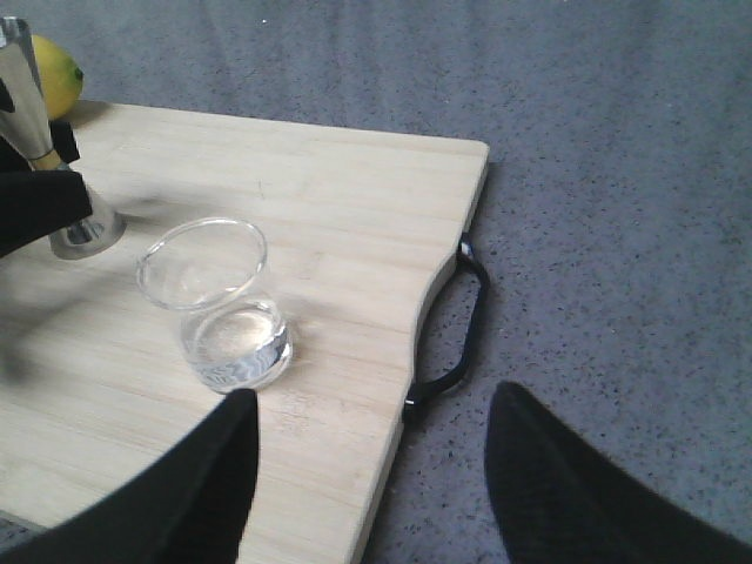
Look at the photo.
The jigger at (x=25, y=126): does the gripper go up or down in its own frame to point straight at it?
up
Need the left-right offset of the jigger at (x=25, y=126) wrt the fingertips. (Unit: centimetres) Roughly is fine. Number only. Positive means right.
-16
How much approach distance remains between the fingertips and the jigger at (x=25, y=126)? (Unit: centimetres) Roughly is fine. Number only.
18
